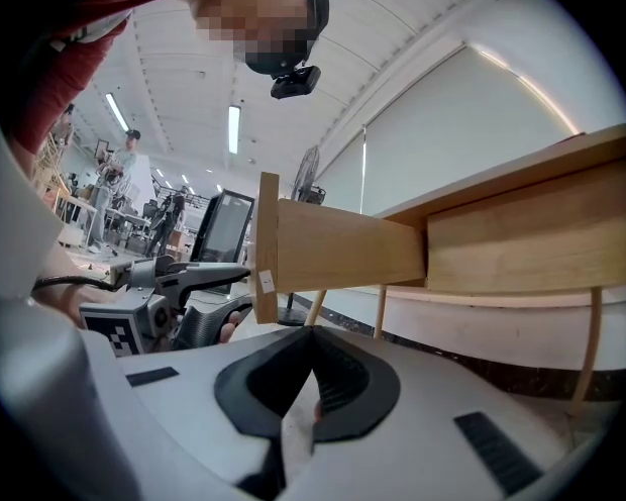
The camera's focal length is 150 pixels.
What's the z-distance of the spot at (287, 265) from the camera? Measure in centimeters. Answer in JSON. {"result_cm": 11.6}
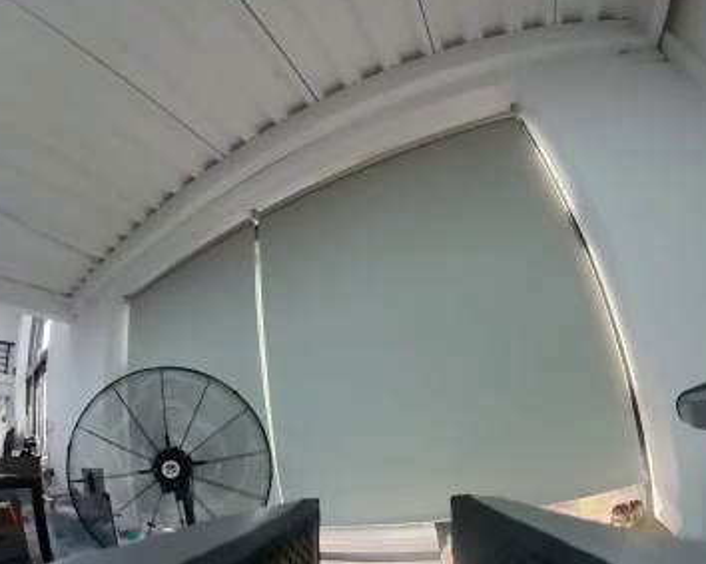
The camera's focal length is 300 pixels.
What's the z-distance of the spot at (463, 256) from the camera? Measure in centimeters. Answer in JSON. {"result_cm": 136.8}
